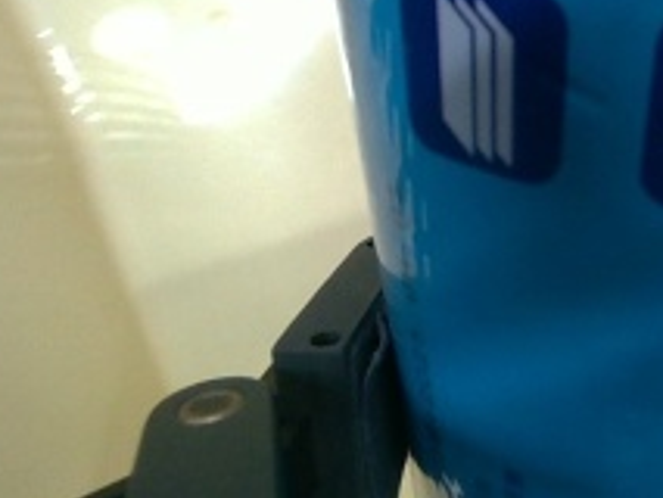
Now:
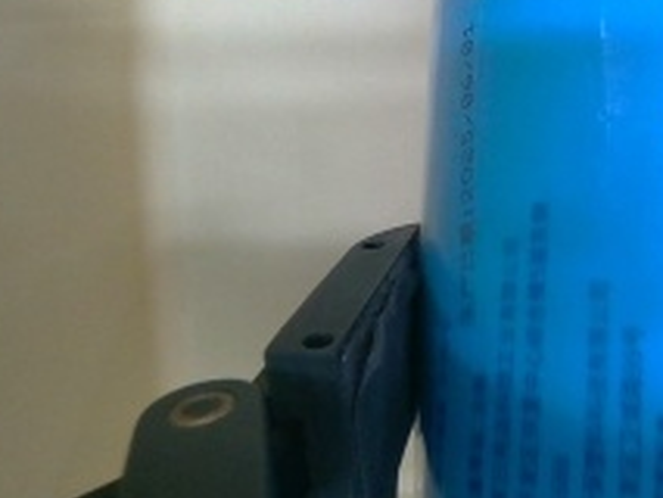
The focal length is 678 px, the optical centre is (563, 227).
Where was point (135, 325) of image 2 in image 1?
[140, 351]
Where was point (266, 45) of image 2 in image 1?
[156, 144]
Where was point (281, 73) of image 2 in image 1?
[171, 157]
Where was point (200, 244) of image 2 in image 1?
[162, 283]
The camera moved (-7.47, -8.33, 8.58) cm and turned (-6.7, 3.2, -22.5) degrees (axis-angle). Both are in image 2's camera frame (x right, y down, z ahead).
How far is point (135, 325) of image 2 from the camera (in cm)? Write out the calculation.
Same point in image 1: (140, 351)
Lens distortion: small
With the camera's turn undone = (140, 351) rotated by (6.7, -3.2, 22.5) degrees = (86, 91)
Parallax in y = 91 − 325 = -234 px
Pixels from centre = 91 − 227 = -136 px
Depth = (focal length × move down − pixels from centre × move ahead) ÷ parallax = (678 × (-8.33) − (-136) × 8.58) ÷ (-234) = (-5647.74 − (-1166.88)) ÷ (-234) = -4480.86 ÷ (-234) = 19.1 cm
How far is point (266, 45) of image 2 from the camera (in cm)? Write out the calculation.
Same point in image 1: (156, 144)
Lens distortion: small
With the camera's turn undone = (156, 144) rotated by (6.7, -3.2, 22.5) degrees = (172, -110)
Parallax in y = -110 − 45 = -155 px
Pixels from centre = -110 − 227 = -337 px
Depth = (focal length × move down − pixels from centre × move ahead) ÷ parallax = (678 × (-8.33) − (-337) × 8.58) ÷ (-155) = (-5647.74 − (-2891.46)) ÷ (-155) = -2756.28 ÷ (-155) = 17.8 cm
